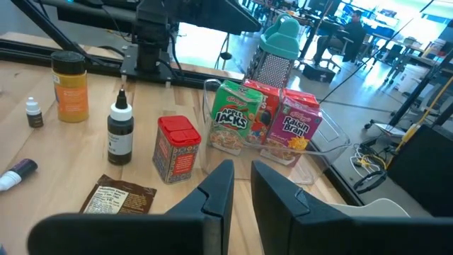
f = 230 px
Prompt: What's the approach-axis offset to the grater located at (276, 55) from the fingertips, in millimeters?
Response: 391 mm

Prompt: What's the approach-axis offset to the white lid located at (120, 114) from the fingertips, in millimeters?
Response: 193 mm

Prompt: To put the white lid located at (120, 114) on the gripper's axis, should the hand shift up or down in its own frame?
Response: down

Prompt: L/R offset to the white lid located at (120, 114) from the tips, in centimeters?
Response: left: 14.8 cm

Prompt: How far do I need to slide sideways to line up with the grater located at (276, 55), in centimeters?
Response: right: 9.4 cm

